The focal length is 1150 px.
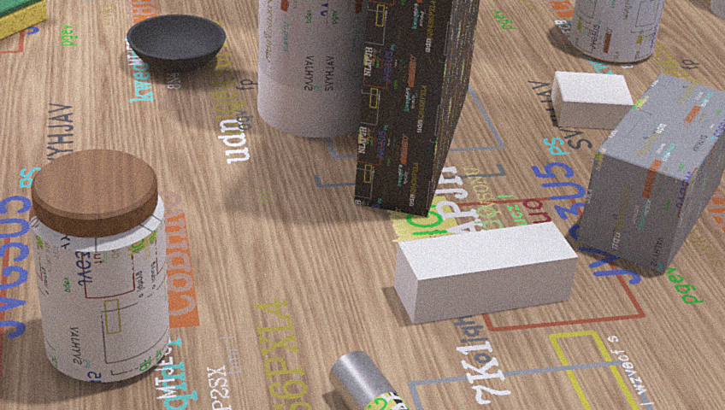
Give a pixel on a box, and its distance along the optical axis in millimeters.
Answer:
(656, 173), 717 millimeters

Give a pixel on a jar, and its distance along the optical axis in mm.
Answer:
(100, 264), 583 mm

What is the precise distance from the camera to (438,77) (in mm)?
724

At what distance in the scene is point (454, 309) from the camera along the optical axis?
2.286 feet

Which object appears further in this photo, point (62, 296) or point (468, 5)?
point (468, 5)

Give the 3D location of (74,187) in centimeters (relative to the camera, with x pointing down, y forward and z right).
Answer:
(-0.9, 58.8, -14.7)

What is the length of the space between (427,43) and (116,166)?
0.708 feet

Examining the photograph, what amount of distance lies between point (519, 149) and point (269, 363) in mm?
300

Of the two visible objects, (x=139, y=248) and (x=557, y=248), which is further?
(x=557, y=248)

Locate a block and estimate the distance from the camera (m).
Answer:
(484, 272), 0.686 m

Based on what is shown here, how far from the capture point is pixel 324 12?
80.2cm

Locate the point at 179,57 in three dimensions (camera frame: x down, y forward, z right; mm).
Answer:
(-115, 900, -143)

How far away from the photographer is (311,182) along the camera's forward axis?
0.812m

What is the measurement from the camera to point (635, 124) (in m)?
0.761

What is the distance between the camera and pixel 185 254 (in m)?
0.736

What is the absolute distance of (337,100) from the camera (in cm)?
84.7

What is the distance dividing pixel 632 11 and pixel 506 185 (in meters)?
0.232

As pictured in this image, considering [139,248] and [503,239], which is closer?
[139,248]

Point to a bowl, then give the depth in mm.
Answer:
(176, 42), 960 mm

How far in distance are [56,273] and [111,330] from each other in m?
0.044

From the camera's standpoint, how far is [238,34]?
991 millimetres
